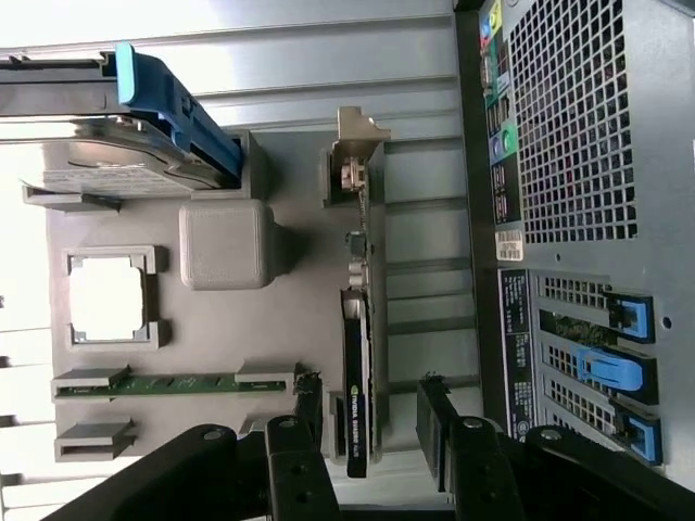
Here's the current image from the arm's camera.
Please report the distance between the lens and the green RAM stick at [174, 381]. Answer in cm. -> The green RAM stick at [174, 381] sits about 26.6 cm away.
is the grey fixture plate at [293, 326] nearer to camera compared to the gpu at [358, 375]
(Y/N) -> N
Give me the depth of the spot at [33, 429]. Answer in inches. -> The camera is 11.2 in from the spot at [33, 429].
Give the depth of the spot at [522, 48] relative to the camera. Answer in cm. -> About 21.0 cm.
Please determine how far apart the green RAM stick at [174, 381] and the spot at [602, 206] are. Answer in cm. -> Around 24.9 cm.
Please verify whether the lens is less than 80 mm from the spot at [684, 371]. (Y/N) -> N
